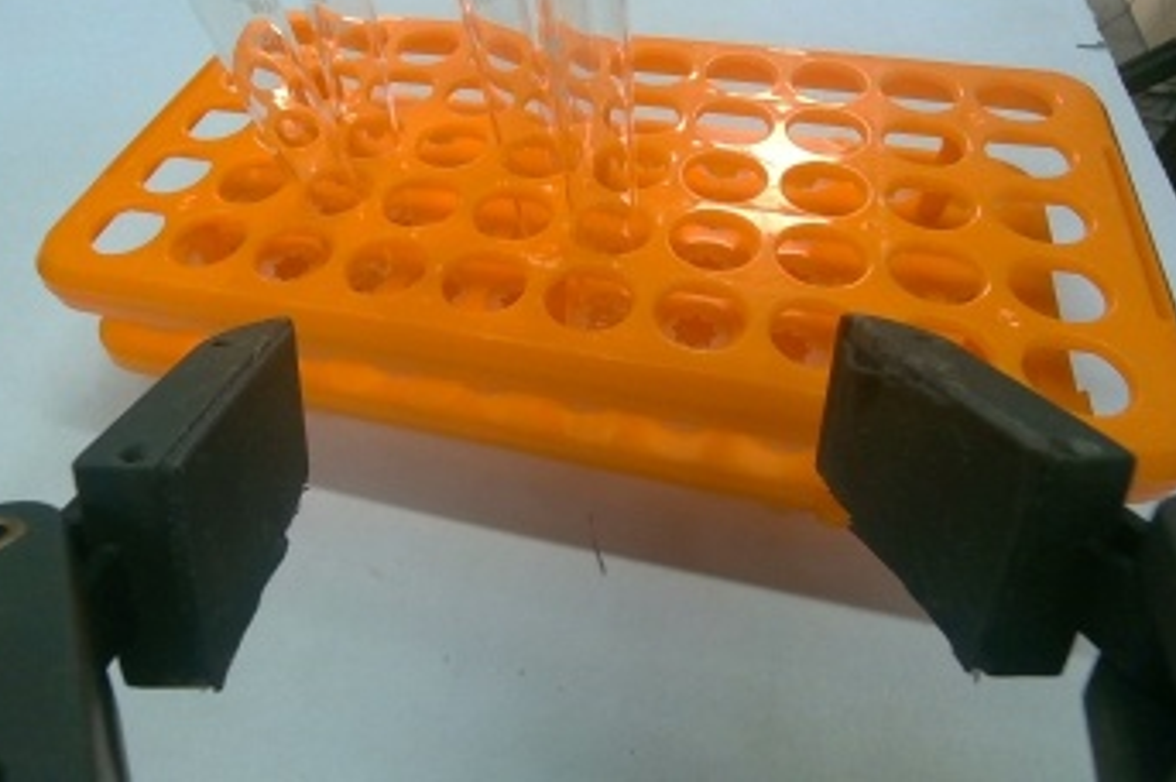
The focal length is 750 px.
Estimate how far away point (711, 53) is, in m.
0.205
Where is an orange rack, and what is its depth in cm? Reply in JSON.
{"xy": [896, 190], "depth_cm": 16.9}
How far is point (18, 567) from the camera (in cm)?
6.1
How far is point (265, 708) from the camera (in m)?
0.153
